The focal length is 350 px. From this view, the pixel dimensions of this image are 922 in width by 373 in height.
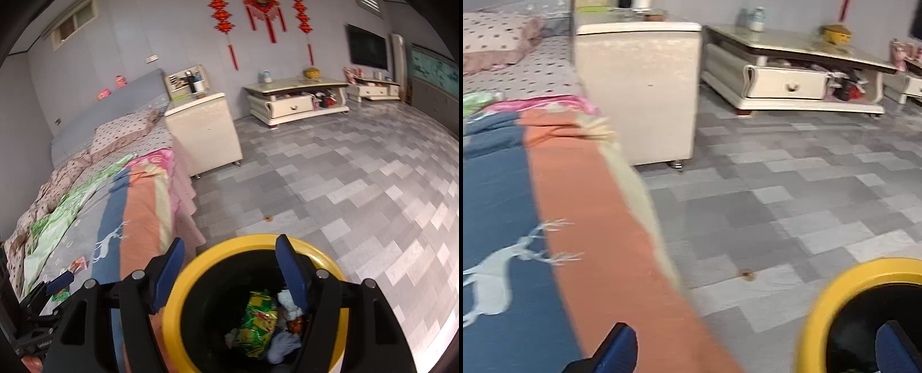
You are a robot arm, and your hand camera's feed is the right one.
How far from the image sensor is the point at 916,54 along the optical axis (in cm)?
300.9

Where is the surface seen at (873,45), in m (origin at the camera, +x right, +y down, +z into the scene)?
(1.654, -1.428, 2.845)

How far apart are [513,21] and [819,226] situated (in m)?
1.61

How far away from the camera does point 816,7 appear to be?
2.46 m

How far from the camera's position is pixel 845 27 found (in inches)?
104.20

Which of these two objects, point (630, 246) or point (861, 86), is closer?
point (630, 246)

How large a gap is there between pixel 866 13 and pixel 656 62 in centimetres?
247.7

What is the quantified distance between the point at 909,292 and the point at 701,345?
0.752ft

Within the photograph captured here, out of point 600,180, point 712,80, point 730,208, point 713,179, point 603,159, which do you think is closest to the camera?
point 600,180

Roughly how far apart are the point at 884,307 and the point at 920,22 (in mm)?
3813

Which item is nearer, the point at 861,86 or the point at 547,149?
the point at 547,149

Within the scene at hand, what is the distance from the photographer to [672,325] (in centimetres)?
28.3

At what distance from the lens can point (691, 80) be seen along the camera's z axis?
127.0cm

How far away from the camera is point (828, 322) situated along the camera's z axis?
25.4 cm

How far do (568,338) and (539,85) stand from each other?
0.90 m

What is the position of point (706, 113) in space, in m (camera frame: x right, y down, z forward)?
(0.075, -0.434, 2.043)

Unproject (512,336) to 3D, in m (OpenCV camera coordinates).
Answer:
(-0.160, 0.119, 0.252)

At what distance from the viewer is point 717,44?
2.24m

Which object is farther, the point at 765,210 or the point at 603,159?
the point at 765,210

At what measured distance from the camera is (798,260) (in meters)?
1.06

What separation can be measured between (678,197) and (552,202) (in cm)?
91.7

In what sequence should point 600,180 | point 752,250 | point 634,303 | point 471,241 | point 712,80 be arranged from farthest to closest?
point 712,80, point 752,250, point 600,180, point 471,241, point 634,303

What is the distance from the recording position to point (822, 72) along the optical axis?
204.9 cm
